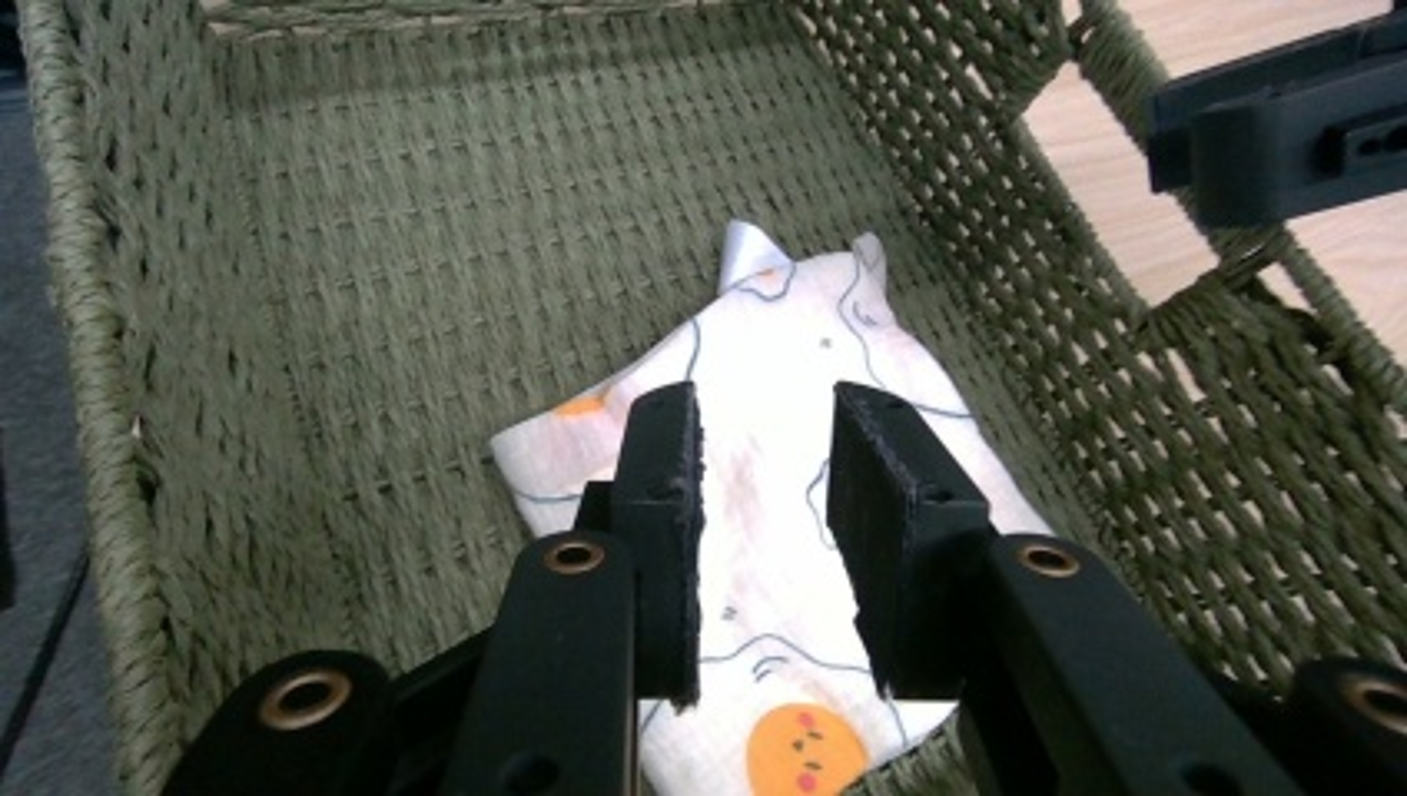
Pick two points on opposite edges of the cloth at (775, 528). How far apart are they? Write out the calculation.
Real span ~ 14.0 cm
Edge pixels: (665, 341), (904, 747)
Apparent span = sqrt((904 - 665)**2 + (747 - 341)**2) = 471 px
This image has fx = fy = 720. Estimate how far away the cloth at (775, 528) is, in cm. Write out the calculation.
Depth = focal length * real span / apparent span = 720 * 14.0 / 471 = 21.4 cm
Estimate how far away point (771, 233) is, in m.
0.292
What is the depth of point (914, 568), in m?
0.078
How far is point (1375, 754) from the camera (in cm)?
5.0
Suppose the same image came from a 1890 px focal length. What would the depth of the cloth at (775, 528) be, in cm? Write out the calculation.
Depth = focal length * real span / apparent span = 1890 * 14.0 / 471 = 56.2 cm
